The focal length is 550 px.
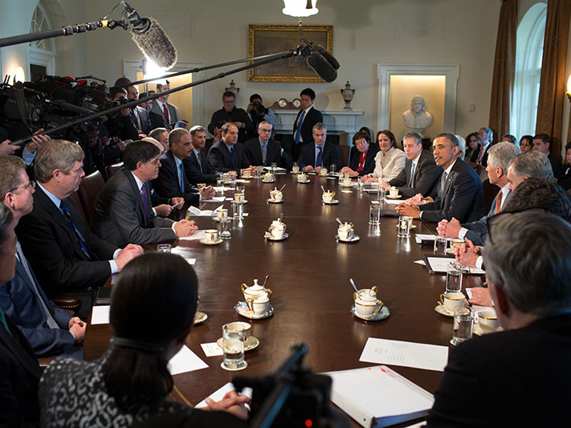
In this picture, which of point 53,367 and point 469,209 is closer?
point 53,367

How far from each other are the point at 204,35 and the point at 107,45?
1880 mm

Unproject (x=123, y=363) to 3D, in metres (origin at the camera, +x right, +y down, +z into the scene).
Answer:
(-0.27, 0.25, 0.92)

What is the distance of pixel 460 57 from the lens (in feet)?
35.4

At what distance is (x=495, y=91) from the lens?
33.3 ft

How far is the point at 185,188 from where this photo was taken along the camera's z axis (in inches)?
218

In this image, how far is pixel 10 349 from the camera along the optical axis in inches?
55.6

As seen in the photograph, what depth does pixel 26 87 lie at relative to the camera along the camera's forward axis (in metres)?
4.24

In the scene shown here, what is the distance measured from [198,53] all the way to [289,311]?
30.8ft

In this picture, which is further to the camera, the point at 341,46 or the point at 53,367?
the point at 341,46

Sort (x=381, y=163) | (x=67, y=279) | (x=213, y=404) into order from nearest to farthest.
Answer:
(x=213, y=404), (x=67, y=279), (x=381, y=163)

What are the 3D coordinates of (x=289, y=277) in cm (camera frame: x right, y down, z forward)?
(2, 29, 251)

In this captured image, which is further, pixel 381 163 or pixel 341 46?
pixel 341 46

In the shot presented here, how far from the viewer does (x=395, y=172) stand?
21.7 feet

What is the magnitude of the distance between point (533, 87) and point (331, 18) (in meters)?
3.92

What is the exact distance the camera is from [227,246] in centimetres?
307

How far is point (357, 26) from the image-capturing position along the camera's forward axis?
10689 millimetres

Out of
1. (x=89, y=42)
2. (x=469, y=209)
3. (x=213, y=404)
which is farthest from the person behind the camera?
(x=89, y=42)

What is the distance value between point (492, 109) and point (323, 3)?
3.79 metres

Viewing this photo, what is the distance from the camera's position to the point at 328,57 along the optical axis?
3.08 m

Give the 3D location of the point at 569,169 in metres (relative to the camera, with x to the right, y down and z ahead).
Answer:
(3.36, -0.53, 6.55)

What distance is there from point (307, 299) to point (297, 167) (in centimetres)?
491

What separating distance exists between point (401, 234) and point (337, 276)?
0.98 meters
